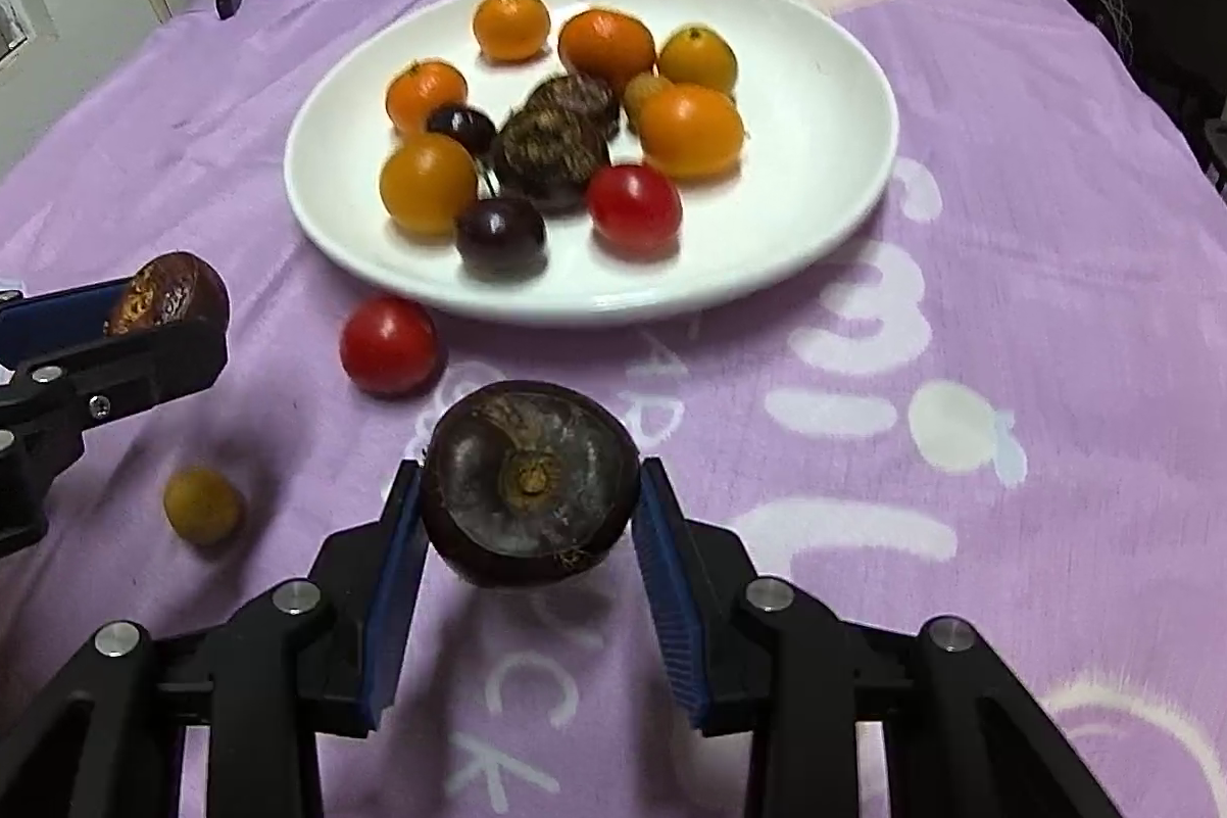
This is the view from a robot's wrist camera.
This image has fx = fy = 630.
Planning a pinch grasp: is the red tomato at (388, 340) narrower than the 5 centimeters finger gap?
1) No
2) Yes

2) Yes

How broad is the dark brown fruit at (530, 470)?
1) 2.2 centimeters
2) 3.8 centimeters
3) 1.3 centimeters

2) 3.8 centimeters

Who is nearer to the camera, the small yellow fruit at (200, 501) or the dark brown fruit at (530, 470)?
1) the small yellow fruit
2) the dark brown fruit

2) the dark brown fruit

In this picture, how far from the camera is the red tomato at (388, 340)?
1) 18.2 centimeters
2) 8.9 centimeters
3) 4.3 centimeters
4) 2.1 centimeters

1) 18.2 centimeters

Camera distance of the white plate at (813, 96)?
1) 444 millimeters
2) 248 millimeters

2) 248 millimeters

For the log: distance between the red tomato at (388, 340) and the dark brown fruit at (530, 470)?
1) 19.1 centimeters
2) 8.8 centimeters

2) 8.8 centimeters

